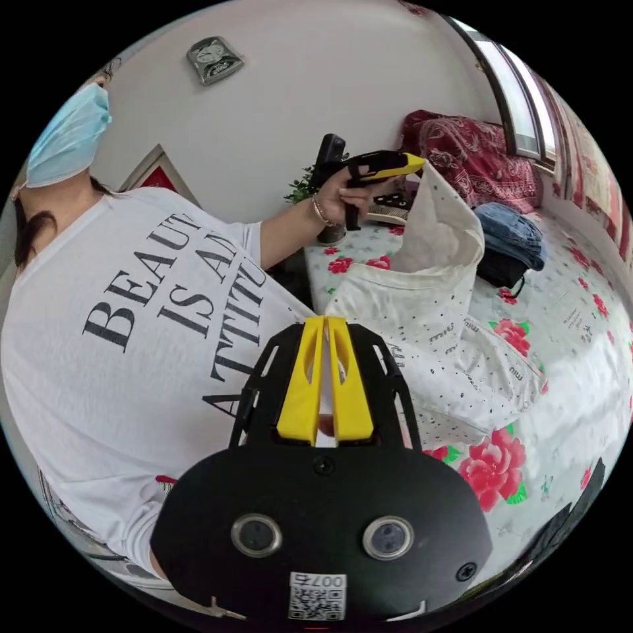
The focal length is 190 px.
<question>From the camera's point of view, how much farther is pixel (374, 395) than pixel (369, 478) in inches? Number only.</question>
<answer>1.2</answer>
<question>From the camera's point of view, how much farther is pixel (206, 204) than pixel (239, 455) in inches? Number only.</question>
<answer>36.9</answer>
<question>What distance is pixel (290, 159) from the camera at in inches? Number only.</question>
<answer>35.6</answer>
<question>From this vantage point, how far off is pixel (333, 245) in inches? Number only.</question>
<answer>38.5</answer>
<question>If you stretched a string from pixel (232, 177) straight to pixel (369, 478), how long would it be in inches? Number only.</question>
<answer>55.4</answer>
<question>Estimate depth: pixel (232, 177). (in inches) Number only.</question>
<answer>35.6</answer>
